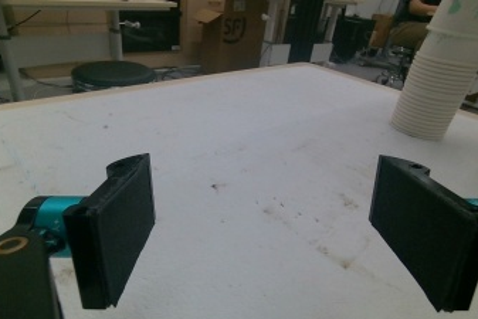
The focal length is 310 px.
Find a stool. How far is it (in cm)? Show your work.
Position in the image: (97, 75)
Endpoints: (73, 79), (149, 68)
Size in pixels = sqrt((149 - 73)^2 + (79 - 68)^2) = 77 px
Actual size ≈ 28.8 cm
Depth = focal length * actual size / size in pixels = 310 * 28.8 / 77 = 115.9 cm
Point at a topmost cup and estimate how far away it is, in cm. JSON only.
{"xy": [465, 17], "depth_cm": 34.2}
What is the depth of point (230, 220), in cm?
23.1
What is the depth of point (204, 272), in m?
0.188
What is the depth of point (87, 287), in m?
0.070
